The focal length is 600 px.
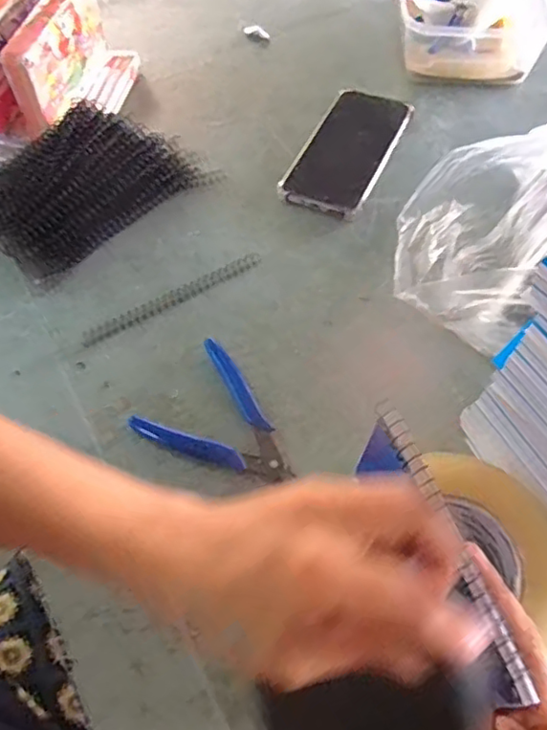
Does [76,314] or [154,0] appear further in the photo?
[154,0]

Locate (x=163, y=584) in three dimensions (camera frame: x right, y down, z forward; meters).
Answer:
(-0.041, 0.081, 0.233)

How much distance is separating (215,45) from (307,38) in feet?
0.372

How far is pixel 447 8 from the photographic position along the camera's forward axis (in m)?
0.658

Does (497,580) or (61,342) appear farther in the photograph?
(61,342)

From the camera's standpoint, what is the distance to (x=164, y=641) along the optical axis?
37.3cm

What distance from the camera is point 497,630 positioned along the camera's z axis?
242 millimetres

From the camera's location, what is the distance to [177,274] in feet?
1.661

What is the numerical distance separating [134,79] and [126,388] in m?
0.402

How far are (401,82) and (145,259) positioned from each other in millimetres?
355

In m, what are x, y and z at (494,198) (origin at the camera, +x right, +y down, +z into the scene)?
(0.204, -0.153, 0.538)

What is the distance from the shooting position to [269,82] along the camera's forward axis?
671mm

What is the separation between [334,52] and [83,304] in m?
0.434

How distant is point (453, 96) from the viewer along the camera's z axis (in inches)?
25.41

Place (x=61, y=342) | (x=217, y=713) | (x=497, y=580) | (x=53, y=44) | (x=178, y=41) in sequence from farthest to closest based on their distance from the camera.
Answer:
1. (x=178, y=41)
2. (x=53, y=44)
3. (x=61, y=342)
4. (x=217, y=713)
5. (x=497, y=580)

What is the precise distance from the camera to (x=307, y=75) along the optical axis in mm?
672

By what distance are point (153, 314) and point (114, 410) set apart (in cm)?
8.7

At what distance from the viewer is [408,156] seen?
0.580m

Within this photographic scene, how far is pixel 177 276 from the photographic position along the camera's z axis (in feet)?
1.659

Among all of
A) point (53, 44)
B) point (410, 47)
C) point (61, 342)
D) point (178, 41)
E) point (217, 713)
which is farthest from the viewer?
point (178, 41)

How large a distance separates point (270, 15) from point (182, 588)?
2.464 ft

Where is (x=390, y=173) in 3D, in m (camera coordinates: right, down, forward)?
(0.113, -0.185, 0.567)

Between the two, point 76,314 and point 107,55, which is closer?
point 76,314
